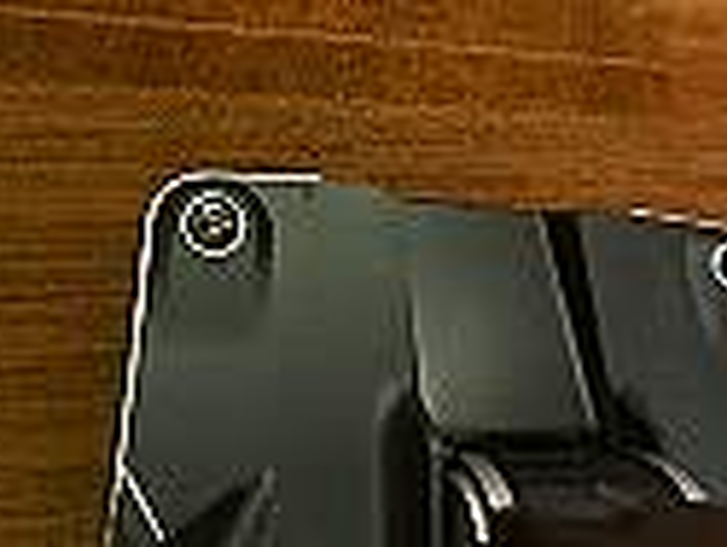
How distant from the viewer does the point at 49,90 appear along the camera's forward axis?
0.702 m

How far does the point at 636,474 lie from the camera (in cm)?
37.9

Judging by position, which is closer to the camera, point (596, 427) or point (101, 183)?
point (596, 427)

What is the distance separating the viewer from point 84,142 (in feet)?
2.289

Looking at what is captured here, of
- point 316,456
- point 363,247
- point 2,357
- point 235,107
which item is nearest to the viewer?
point 316,456

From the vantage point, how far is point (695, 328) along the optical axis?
1.803 ft

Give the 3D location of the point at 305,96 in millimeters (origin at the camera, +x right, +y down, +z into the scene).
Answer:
(-89, -269, 799)

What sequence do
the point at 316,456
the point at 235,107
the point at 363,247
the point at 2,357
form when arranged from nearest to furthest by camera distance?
the point at 316,456 → the point at 363,247 → the point at 2,357 → the point at 235,107

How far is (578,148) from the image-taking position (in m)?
0.917

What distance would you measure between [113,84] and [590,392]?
71.2 cm

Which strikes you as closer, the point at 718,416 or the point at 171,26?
the point at 718,416

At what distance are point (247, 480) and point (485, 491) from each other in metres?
0.167

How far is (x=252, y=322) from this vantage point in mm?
429

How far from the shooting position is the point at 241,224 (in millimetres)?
444

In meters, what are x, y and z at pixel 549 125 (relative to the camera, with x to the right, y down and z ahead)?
(0.316, -0.253, 0.911)

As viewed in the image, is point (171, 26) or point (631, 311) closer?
point (631, 311)

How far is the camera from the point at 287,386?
1.375 ft

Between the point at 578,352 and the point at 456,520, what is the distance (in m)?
0.245

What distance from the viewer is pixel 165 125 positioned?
731mm

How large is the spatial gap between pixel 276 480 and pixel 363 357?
0.117m

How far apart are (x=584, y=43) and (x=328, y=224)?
2.494ft

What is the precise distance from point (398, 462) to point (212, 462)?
0.455 ft

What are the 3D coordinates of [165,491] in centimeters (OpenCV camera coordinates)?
(-14.2, 15.7, 37.6)
